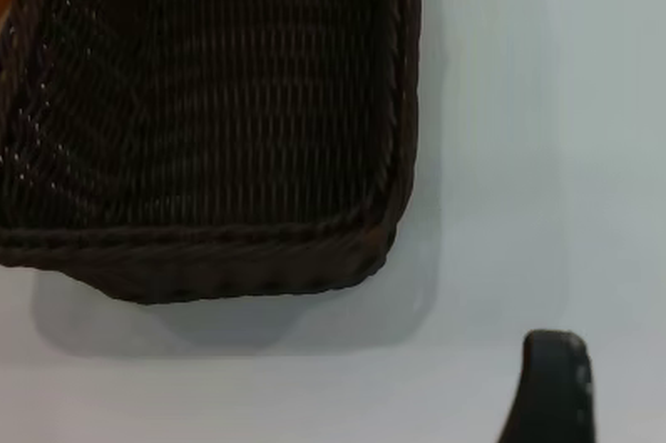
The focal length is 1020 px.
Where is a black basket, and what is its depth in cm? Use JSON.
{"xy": [208, 49], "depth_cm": 58.2}
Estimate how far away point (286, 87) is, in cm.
56.6
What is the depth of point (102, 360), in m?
0.482
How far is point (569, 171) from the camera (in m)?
0.531
